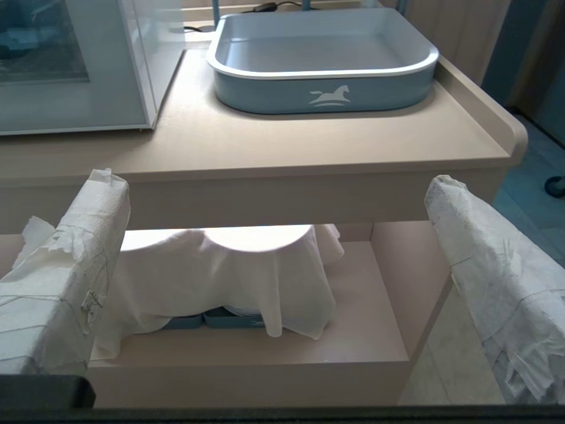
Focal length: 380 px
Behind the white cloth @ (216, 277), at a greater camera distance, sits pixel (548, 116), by 1533 millimeters.
